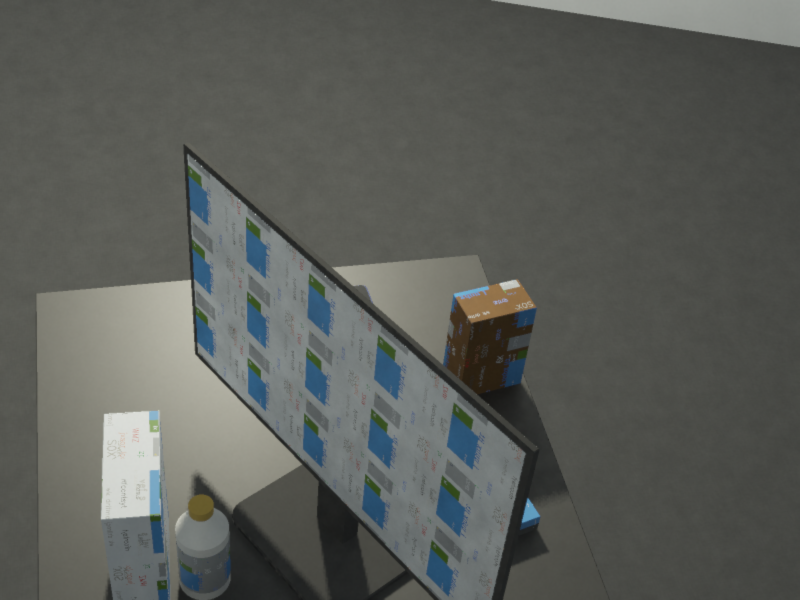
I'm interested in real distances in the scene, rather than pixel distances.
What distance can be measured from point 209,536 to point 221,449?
0.260 metres

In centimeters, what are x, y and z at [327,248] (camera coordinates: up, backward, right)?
(13.2, -315.4, -18.5)

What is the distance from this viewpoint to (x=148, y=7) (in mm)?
3910

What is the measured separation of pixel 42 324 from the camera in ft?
6.124

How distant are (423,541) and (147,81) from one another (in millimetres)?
2515

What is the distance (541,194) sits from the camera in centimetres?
338.0

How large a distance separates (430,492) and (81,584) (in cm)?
50.1

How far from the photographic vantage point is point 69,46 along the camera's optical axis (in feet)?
12.204

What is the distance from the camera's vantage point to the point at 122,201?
322.5cm

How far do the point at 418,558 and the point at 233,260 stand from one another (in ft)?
1.361

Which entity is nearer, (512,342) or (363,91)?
(512,342)

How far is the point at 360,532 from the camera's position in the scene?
162.7cm

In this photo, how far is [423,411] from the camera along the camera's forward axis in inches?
50.48

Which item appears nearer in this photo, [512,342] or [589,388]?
[512,342]

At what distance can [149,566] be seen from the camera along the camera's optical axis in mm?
1432

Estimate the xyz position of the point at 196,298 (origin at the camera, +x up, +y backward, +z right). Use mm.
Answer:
(2, -1616, -266)

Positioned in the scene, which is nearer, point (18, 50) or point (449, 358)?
point (449, 358)
